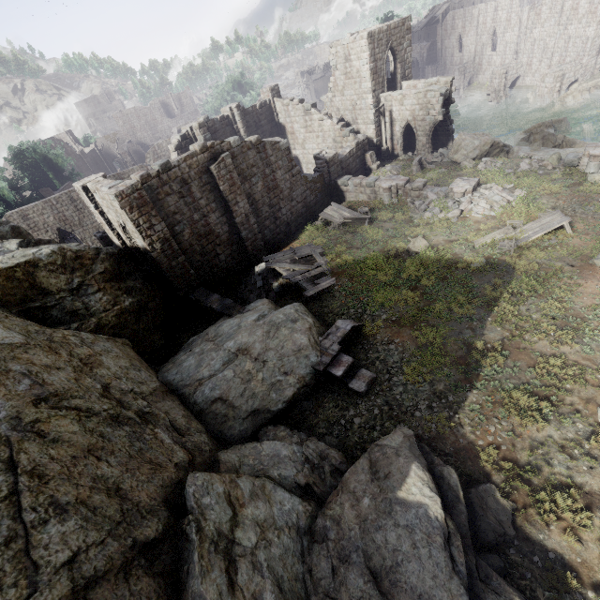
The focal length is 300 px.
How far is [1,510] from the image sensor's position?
4.59 metres

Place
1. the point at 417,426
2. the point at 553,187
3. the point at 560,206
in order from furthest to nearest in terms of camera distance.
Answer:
the point at 553,187 → the point at 560,206 → the point at 417,426

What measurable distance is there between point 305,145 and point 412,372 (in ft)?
85.3

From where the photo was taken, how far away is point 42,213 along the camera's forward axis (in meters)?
30.5

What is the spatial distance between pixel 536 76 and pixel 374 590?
57781 millimetres

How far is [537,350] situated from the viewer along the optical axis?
9.60 metres

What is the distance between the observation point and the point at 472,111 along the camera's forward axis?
44406 mm

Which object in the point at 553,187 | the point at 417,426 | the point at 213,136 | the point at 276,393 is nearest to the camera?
the point at 417,426

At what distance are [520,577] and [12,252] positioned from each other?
18316 mm

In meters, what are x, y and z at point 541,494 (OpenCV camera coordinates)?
(5.50, 4.43, 6.83)

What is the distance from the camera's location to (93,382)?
8305mm

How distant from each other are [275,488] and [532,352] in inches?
348

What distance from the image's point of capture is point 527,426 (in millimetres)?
8055

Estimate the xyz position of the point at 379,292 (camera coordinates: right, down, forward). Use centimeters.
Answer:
(350, -31, 1327)

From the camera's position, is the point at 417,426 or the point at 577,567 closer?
the point at 577,567

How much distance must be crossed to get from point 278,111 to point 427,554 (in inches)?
1287

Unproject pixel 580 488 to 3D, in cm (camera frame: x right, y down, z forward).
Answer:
(635, 427, 679)

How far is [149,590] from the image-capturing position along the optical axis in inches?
184

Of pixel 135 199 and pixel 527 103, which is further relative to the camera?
pixel 527 103

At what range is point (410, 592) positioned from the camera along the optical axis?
524cm

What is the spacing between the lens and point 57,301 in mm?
11555

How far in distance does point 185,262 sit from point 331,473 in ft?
41.8
